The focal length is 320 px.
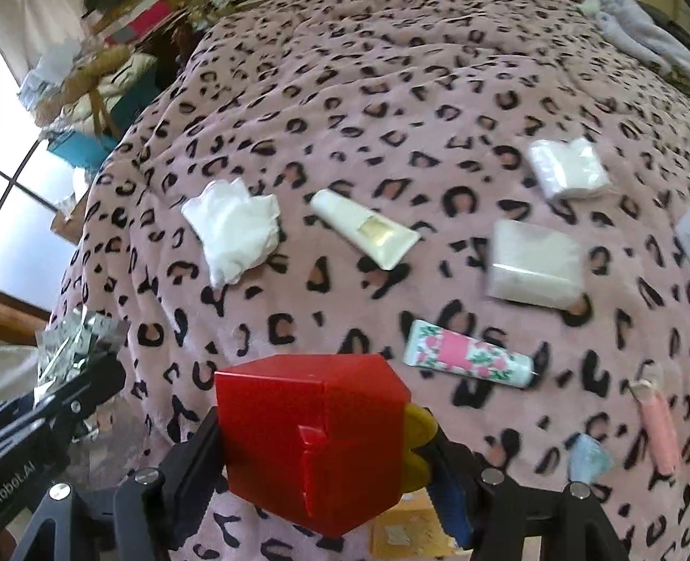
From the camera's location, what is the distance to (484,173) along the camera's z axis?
300 mm

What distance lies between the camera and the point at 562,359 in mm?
215

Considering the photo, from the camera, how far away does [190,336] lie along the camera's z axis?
0.996 feet

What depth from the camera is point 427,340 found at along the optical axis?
0.824 feet

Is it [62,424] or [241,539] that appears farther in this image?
[241,539]

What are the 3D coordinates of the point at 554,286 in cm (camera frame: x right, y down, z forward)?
(16.4, -0.1, 21.4)

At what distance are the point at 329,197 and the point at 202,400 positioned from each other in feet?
0.767

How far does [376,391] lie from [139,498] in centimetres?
6.8

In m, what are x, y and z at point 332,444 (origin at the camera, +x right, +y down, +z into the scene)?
(-0.003, 0.040, 0.073)

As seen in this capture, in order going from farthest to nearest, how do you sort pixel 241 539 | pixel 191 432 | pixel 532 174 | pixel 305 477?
pixel 532 174, pixel 191 432, pixel 241 539, pixel 305 477

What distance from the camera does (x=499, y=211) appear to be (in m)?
0.279

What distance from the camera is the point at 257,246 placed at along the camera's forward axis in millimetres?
281

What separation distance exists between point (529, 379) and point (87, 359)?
0.960ft

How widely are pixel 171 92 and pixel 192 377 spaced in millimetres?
615

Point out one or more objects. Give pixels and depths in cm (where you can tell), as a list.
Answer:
- small pale-blue wrapper [591,458]
- pink leopard-print blanket [378,93]: 38.3 cm
- red box [310,435]: 7.4 cm
- crumpled white cloth [236,230]: 28.5 cm
- floral pink-and-green tube [470,360]: 22.9 cm
- white packet [535,267]: 21.8 cm

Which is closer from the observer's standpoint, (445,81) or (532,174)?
(532,174)

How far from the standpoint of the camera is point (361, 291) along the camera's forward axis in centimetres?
28.0

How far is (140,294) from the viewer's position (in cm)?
33.3
